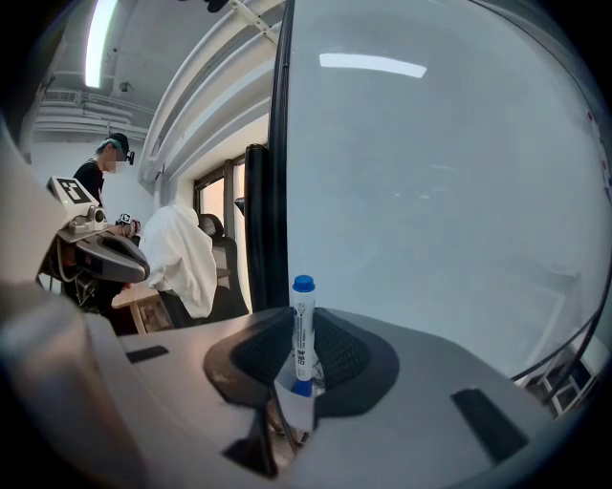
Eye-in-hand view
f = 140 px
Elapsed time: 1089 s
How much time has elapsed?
1089 s
Report the depth value at the marker located at column 302, row 329. [millimetres] Digits only.
101
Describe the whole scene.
A wide-angle camera looks out over a gripper in an indoor room, with a large whiteboard filling much of the right side. On the left, a person wearing a cap and head-mounted gear stands near a chair with a white cloth draped by it. Pipes and a bright light run along the ceiling.
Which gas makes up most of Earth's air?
Nitrogen
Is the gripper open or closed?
Closed on an object
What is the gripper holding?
A white marker with blue ends
